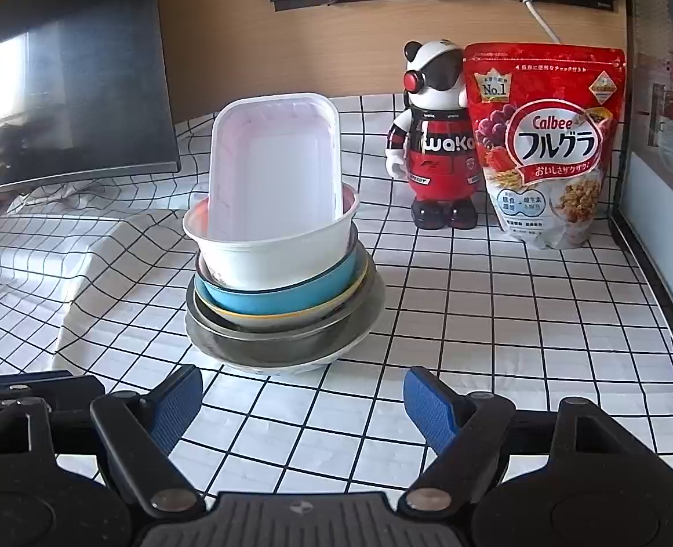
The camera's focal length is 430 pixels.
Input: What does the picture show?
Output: A gripper faces a table with a checked cloth, holding a stack of bowls topped by a white tray, a bear-like figurine, a red food pouch and a dark screen.
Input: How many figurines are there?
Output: One
Input: Depth to the red cereal bag at pixel (x=548, y=145), please.
Output: about 17.9 in
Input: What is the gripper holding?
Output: Nothing
